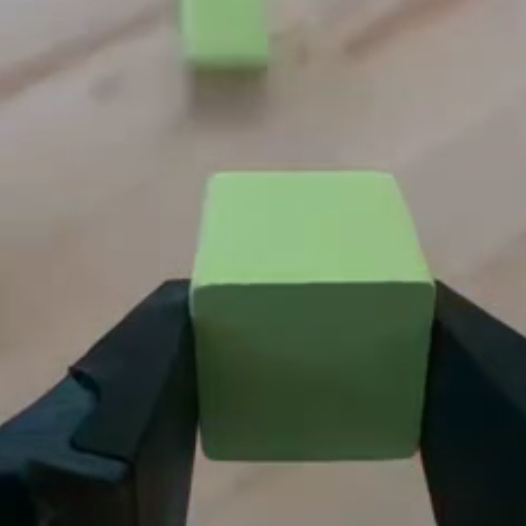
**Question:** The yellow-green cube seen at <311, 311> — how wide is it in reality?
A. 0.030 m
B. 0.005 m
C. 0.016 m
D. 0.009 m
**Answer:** A. 0.030 m

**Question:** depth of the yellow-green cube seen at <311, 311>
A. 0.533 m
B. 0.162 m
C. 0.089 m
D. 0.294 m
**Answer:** C. 0.089 m

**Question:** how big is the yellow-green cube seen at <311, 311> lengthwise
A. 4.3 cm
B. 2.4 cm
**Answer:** A. 4.3 cm

